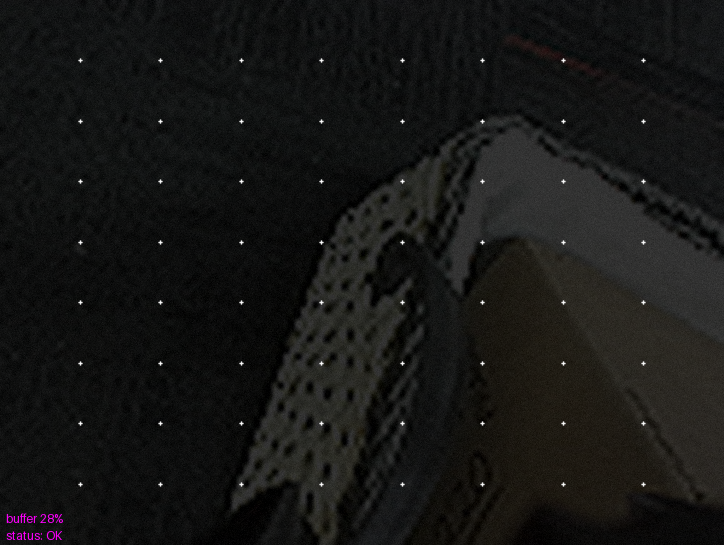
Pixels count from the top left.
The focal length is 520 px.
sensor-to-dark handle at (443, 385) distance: 15 cm
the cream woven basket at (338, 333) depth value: 27 cm
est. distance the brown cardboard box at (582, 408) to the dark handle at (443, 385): 8 cm
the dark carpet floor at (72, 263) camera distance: 32 cm
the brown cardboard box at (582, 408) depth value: 20 cm
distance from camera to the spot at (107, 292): 32 cm
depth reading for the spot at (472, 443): 24 cm
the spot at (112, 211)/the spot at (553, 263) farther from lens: The spot at (112, 211)
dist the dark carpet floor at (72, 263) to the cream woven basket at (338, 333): 17 cm
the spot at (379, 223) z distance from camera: 29 cm
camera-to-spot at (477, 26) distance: 47 cm
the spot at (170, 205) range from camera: 34 cm
